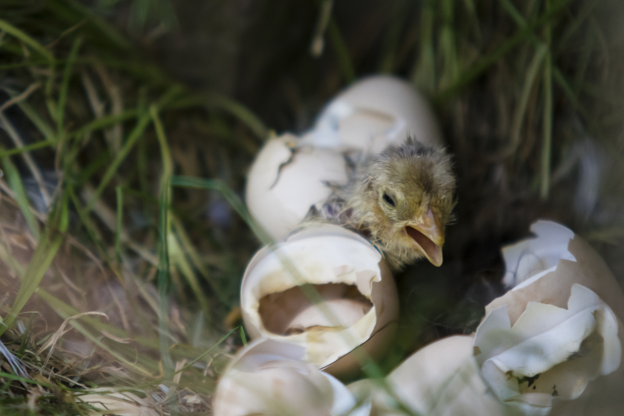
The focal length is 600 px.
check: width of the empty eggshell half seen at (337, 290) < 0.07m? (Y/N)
Y
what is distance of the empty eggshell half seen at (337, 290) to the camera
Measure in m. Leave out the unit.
0.165
